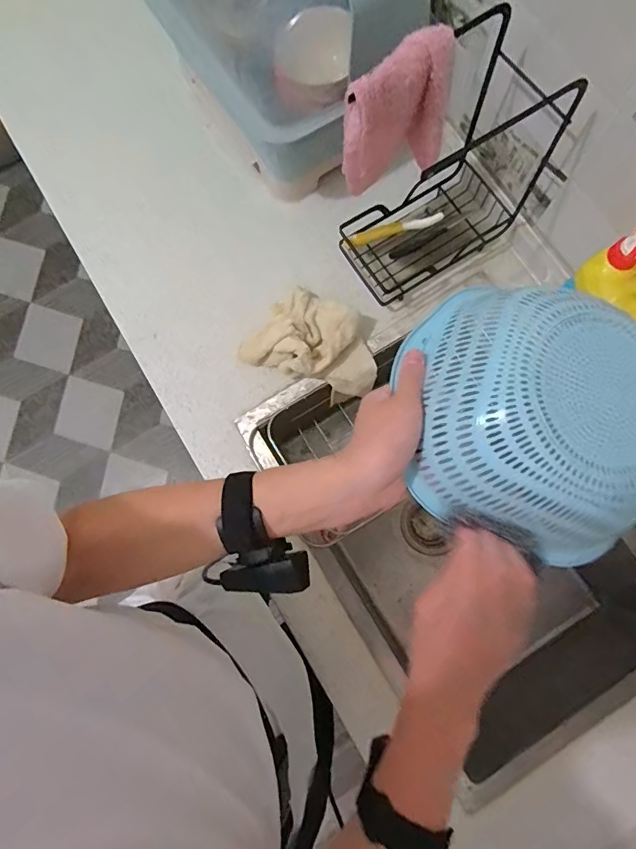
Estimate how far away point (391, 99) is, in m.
0.519
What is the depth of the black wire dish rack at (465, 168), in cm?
61.2
